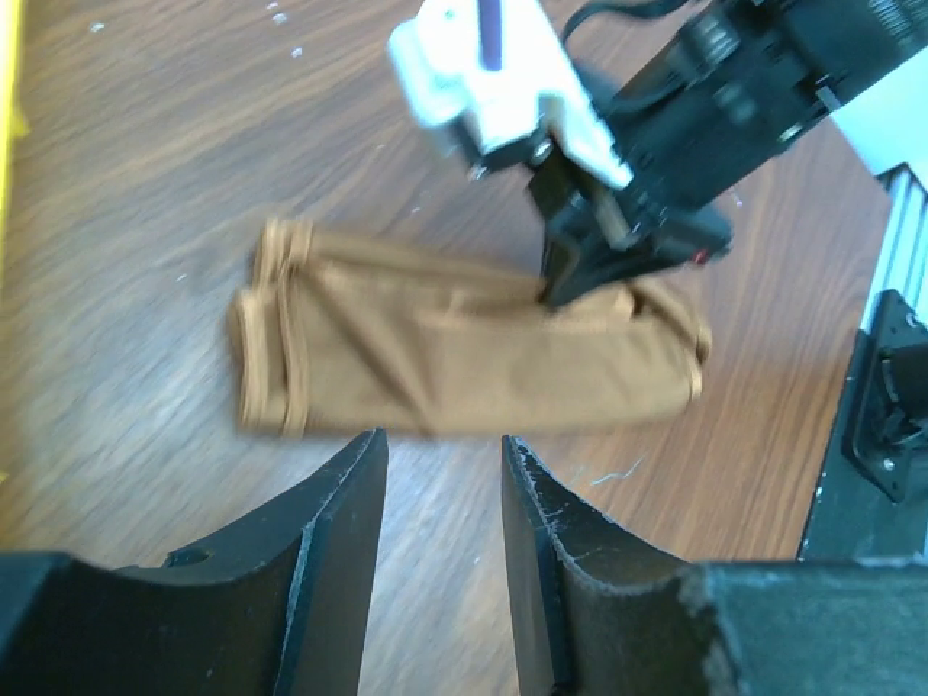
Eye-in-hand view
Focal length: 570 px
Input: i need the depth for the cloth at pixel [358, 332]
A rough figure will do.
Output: 257 millimeters
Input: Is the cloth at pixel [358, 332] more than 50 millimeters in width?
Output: yes
